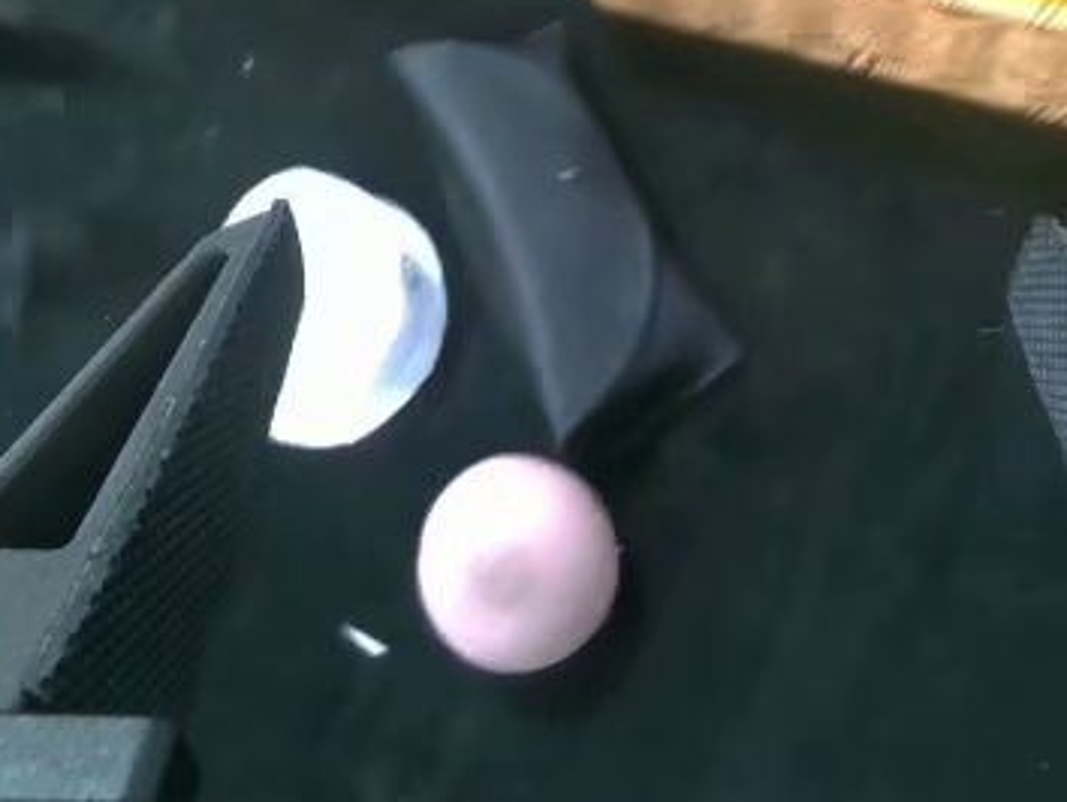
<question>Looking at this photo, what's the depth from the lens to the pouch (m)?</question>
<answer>0.347 m.</answer>
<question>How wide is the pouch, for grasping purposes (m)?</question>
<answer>0.067 m.</answer>
